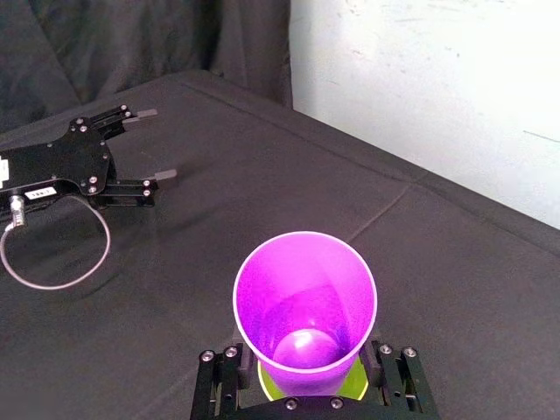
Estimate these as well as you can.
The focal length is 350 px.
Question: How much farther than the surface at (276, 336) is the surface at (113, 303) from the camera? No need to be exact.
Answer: 5 inches

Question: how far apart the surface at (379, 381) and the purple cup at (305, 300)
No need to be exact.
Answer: 2 inches

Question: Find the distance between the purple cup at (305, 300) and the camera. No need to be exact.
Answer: 7 inches

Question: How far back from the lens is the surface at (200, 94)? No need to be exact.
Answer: 26 inches

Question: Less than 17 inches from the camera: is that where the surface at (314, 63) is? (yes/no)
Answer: no

